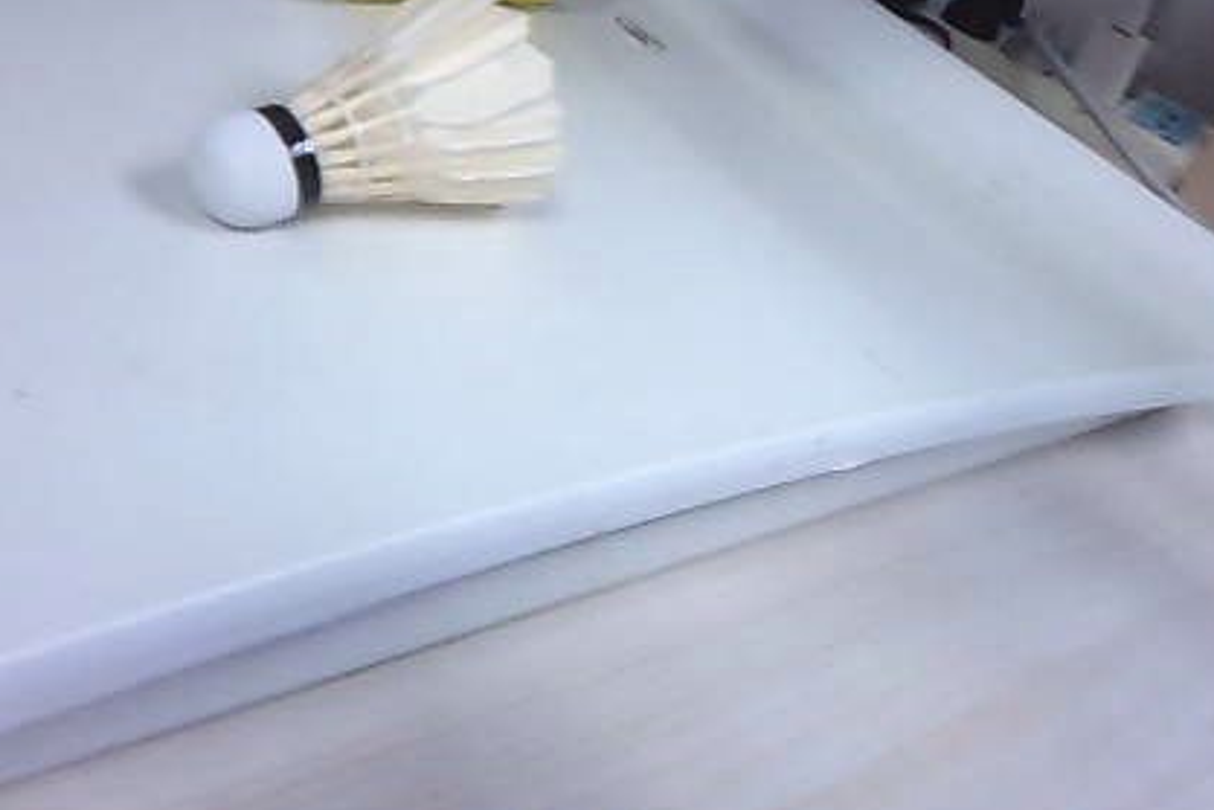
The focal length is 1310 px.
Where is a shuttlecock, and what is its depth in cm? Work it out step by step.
Location: (440, 111)
Opposite edges: (230, 114), (554, 82)
Span in pixels = sqrt((554 - 230)^2 + (114 - 82)^2) = 326 px
Actual span: about 7.8 cm
Distance from the camera = focal length * actual span / span in pixels = 1310 * 7.8 / 326 = 31.3 cm
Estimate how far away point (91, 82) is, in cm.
34.8
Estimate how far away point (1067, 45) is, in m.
0.79
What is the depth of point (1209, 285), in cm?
51.9
